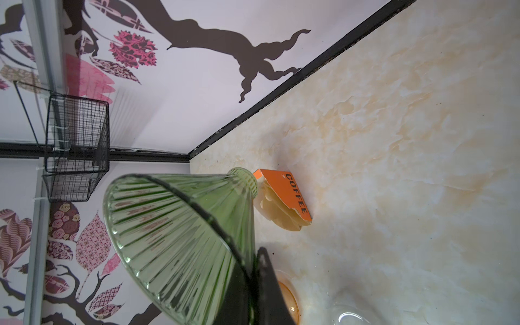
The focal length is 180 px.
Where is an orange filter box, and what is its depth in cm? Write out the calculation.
Pixel: (279, 201)
Edge pixels: (264, 169), (291, 230)
Apparent size = sqrt((291 - 264)**2 + (230 - 169)**2) = 67 px
True size ~ 13.7 cm
Distance from the camera = focal length * true size / apparent size = 180 * 13.7 / 67 = 36.8 cm
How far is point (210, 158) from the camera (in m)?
0.702
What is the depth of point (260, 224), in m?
0.494
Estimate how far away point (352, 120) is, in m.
0.339
